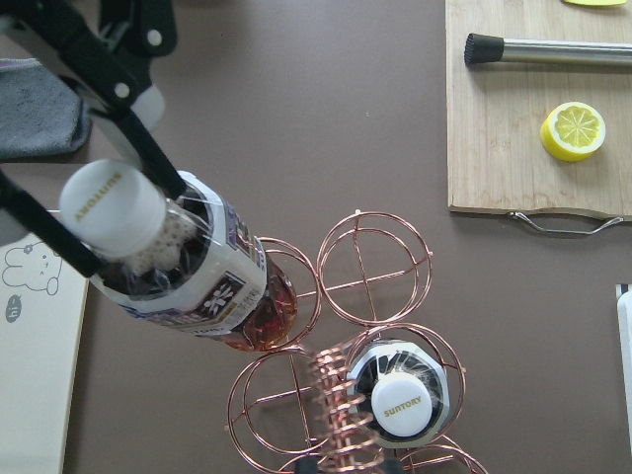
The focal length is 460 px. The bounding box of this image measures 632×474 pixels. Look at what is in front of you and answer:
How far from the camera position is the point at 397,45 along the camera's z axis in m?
0.547

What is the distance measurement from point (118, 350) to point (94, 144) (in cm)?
23.3

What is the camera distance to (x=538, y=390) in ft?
1.453

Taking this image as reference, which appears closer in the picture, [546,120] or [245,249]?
[245,249]

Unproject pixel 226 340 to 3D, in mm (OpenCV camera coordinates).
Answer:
(-60, 68, 308)

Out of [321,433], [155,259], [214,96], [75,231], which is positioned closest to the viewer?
[75,231]

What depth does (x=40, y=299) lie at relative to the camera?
47.4 centimetres

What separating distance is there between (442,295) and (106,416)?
0.353 meters

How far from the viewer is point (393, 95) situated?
53.0 centimetres

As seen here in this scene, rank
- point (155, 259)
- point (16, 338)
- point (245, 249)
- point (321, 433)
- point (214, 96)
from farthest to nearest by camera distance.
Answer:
point (214, 96), point (16, 338), point (321, 433), point (245, 249), point (155, 259)

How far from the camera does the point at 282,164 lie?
20.08 inches

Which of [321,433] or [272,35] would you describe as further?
[272,35]

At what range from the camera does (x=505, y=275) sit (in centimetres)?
47.2

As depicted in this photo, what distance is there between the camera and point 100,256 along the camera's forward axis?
0.191m

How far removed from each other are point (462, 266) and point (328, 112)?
0.745ft

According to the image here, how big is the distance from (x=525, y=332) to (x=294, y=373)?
233 millimetres

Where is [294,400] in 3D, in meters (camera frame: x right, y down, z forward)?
(-0.021, 0.156, 0.445)

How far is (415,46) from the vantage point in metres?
0.546

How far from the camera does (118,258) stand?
198 mm

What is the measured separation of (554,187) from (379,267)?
20.5cm

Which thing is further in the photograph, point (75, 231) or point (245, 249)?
point (245, 249)

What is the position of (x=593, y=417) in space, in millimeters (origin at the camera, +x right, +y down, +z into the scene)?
(264, 169, 435)

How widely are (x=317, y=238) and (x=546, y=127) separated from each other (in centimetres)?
27.1
